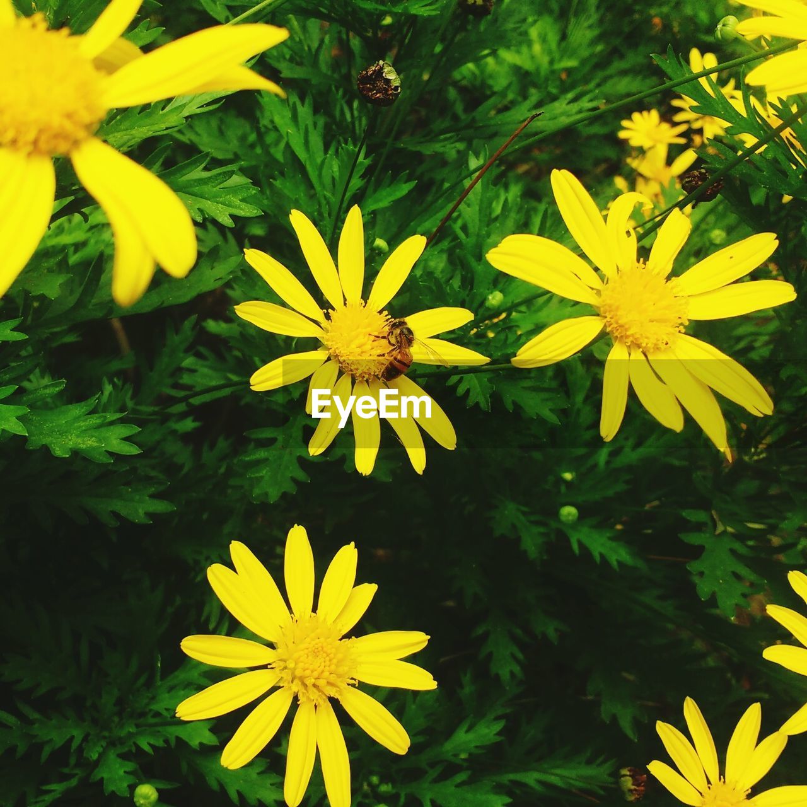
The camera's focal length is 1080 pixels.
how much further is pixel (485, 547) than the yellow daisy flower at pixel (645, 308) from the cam 4.9 centimetres
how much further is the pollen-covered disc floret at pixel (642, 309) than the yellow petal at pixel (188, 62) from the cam 3.2 centimetres
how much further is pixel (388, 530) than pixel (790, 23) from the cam 6.7 centimetres
